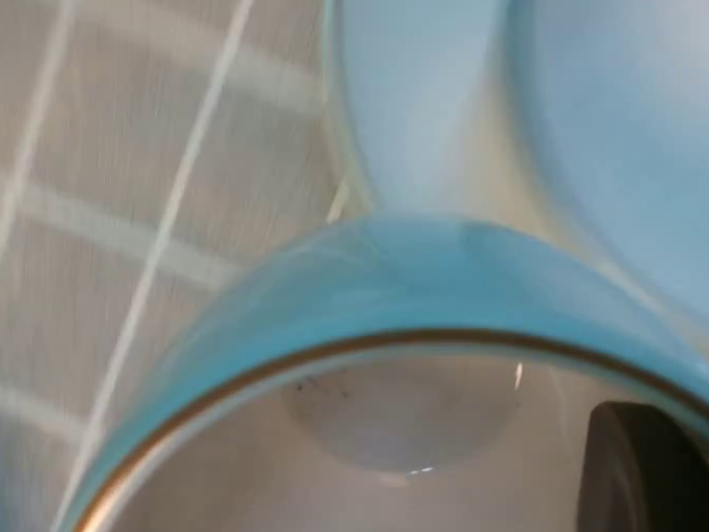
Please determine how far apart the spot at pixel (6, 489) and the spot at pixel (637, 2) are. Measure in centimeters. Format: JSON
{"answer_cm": 19.2}
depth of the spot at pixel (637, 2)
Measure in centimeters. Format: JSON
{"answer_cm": 21.4}
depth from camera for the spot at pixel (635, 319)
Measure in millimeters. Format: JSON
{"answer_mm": 208}
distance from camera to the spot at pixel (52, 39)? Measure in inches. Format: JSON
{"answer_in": 8.7}
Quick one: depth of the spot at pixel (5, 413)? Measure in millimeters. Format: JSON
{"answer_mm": 236}
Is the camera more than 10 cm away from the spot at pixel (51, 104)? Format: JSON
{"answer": true}
